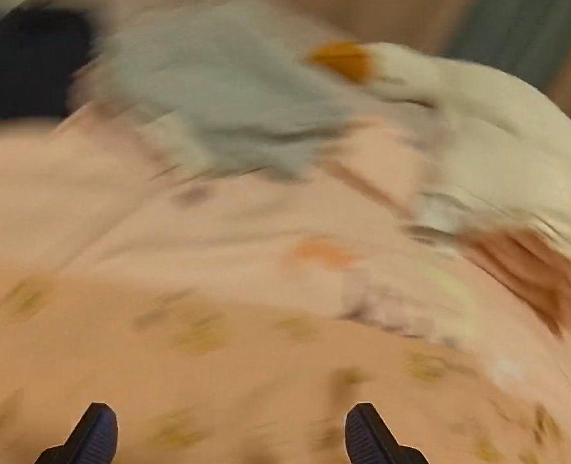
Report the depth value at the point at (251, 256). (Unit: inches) 12.1 in
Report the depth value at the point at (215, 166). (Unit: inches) 15.0 in
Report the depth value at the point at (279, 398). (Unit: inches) 8.7 in
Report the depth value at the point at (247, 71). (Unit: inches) 18.0 in
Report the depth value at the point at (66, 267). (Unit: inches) 9.1 in
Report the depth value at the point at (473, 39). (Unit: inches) 41.4 in
